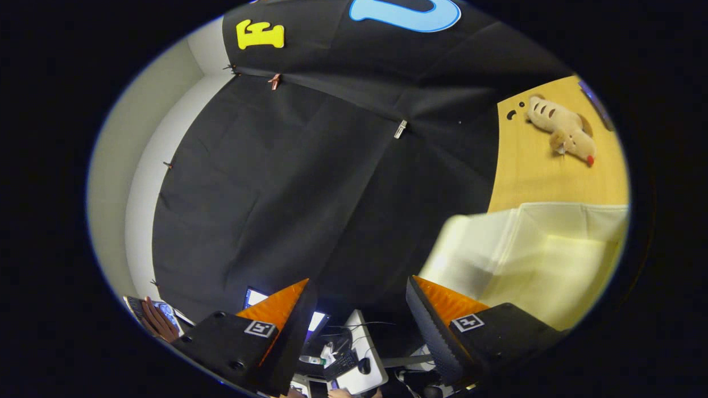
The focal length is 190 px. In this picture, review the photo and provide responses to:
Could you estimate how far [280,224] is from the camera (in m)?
0.763

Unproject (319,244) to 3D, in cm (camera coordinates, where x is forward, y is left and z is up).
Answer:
(77.2, 14.8, -22.4)

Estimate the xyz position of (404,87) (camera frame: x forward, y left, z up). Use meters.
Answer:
(0.690, -0.221, 0.594)

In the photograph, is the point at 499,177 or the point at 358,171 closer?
the point at 499,177

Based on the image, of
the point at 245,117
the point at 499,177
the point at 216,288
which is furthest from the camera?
the point at 245,117

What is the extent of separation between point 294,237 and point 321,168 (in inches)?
14.50

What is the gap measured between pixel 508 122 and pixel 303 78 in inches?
40.28

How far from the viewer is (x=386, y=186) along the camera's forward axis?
84.7cm

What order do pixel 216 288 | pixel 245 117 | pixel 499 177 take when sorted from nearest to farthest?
pixel 499 177
pixel 216 288
pixel 245 117

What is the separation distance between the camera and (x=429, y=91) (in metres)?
0.655

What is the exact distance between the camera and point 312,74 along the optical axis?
0.773 meters

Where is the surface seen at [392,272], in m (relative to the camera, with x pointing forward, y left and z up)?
(0.839, -0.185, -0.411)

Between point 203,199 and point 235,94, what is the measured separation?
0.795m

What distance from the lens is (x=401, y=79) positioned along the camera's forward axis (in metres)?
0.644

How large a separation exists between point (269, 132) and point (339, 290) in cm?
96.2

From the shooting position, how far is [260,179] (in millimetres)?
777

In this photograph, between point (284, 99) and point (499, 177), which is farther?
point (284, 99)

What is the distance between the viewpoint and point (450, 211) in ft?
2.787

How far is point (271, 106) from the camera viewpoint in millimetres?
837

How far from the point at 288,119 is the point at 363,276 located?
973 millimetres

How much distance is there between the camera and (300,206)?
2.578ft

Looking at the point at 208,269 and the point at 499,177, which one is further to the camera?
the point at 208,269

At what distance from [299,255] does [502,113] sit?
104.4 cm
